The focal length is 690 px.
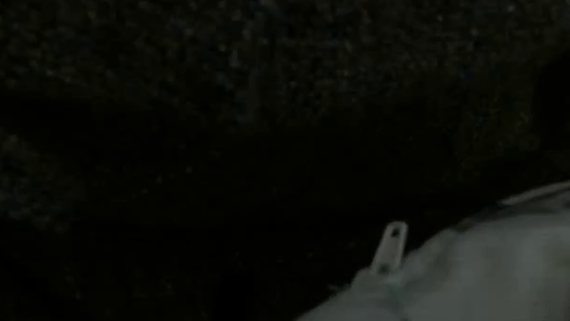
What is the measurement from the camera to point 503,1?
18.6 centimetres

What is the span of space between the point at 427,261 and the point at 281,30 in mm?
62

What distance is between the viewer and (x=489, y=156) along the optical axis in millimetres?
263

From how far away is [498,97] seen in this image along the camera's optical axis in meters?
0.25

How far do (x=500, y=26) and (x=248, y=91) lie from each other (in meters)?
0.08

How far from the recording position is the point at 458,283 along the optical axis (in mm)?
147

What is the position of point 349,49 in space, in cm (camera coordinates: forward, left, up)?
(16.9, -1.6, 2.7)

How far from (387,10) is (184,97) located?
0.06m

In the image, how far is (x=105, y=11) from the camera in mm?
137

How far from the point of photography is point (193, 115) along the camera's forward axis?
0.15m

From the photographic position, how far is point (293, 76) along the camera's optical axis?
0.540ft

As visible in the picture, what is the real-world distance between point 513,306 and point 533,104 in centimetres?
13.9

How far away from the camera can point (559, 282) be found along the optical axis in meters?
0.15

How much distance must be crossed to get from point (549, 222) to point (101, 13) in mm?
109

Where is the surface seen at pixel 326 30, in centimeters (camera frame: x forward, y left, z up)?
(16.4, -1.0, 3.0)

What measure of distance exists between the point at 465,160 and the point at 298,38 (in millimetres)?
118

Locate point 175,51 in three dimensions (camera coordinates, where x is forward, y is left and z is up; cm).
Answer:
(14.2, 2.2, 2.2)

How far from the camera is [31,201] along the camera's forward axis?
0.15 meters
